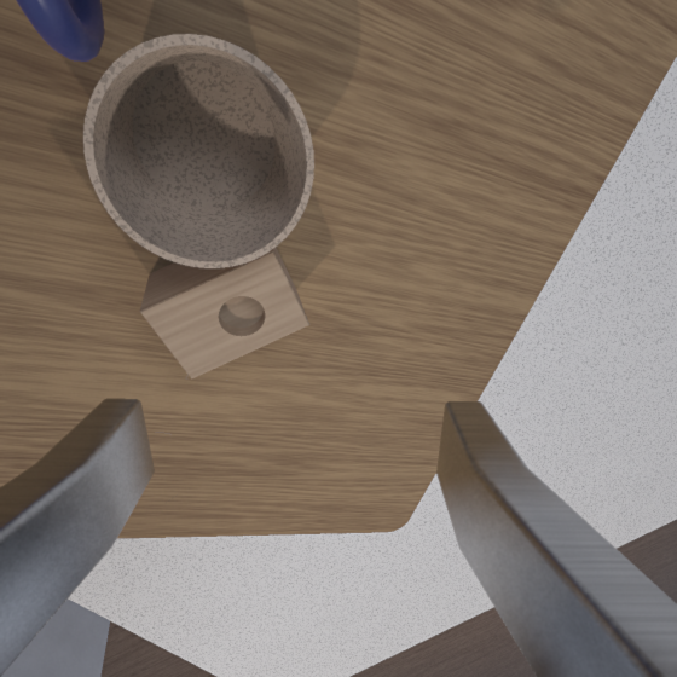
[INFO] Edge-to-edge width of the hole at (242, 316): 2.0 centimetres
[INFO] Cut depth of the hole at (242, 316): 0.8 centimetres
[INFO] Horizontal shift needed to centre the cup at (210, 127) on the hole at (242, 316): 6.6 centimetres
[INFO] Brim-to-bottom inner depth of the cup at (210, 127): 5.1 centimetres
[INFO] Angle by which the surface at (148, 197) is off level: 83°
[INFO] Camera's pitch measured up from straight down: 35°
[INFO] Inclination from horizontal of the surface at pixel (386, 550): 0°
